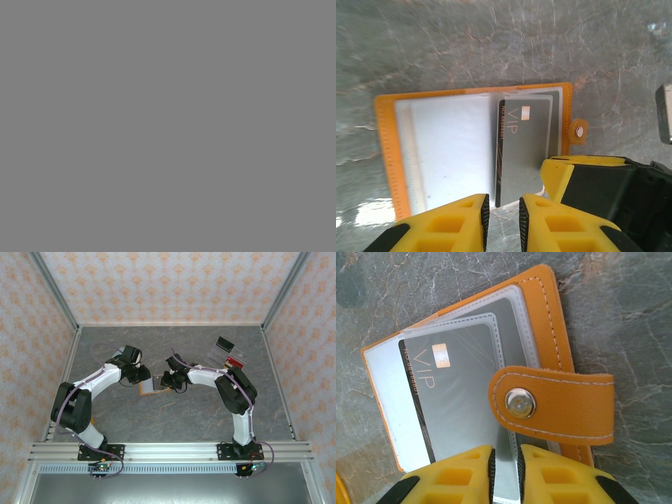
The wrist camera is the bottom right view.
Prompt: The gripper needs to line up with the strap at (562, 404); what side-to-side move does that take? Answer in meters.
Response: right: 0.017

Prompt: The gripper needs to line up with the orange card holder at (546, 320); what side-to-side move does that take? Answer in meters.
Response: right: 0.013

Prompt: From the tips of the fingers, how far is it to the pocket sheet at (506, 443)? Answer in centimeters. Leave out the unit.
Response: 0.6

